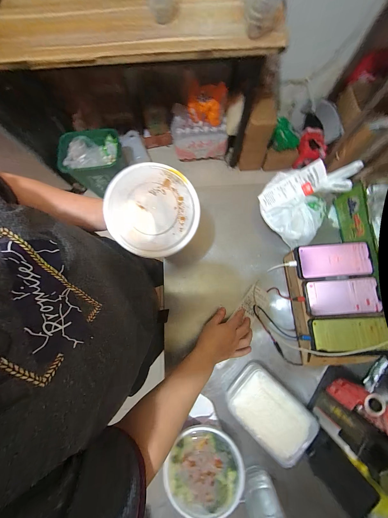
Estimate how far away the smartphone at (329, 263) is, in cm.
43.3
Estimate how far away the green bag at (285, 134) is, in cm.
117.5
